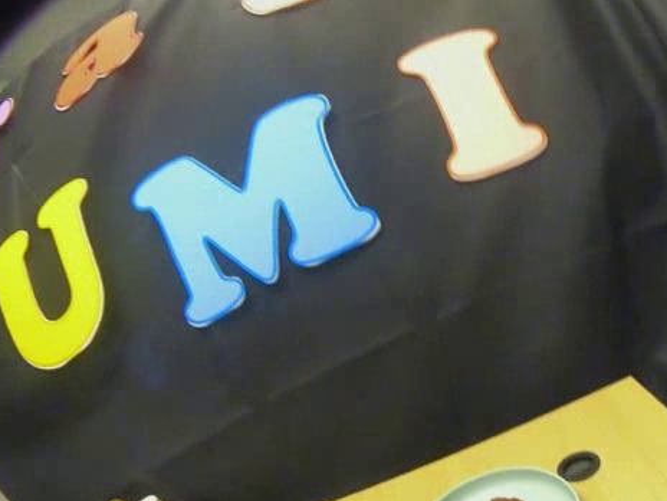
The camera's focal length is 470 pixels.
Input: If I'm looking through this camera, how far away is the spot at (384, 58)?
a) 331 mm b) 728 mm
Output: b) 728 mm
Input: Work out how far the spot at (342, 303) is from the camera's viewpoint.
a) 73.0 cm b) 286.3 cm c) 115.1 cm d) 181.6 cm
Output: a) 73.0 cm
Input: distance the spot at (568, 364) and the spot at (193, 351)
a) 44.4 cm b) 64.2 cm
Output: b) 64.2 cm
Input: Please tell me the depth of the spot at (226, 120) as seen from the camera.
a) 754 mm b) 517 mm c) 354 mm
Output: a) 754 mm
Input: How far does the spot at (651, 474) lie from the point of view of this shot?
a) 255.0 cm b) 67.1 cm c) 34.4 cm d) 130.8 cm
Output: c) 34.4 cm
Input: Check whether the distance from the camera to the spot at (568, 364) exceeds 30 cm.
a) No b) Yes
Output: b) Yes
